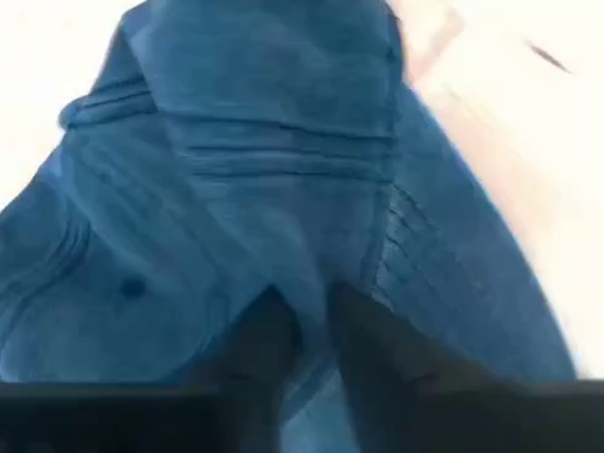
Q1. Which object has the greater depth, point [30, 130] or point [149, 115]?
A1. point [30, 130]

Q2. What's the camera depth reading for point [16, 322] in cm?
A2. 12.7

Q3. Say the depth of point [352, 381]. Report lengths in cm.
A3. 8.6

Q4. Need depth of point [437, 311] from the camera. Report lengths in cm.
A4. 10.6

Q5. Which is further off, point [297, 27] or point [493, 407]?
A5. point [297, 27]

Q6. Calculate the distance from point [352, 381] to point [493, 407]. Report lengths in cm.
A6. 4.7

